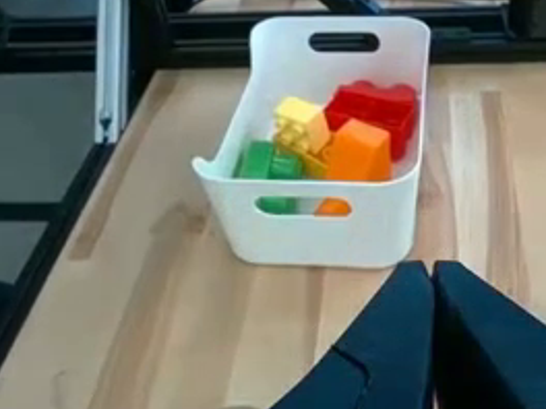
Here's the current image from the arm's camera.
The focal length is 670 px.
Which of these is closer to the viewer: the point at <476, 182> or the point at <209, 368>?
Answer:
the point at <209, 368>
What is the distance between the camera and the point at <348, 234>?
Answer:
~418 mm
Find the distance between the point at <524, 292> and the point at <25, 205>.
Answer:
~1674 mm
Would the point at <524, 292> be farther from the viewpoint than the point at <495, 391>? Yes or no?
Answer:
yes
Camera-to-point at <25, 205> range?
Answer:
~1875 mm
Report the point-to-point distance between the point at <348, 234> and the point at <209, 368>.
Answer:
~114 mm
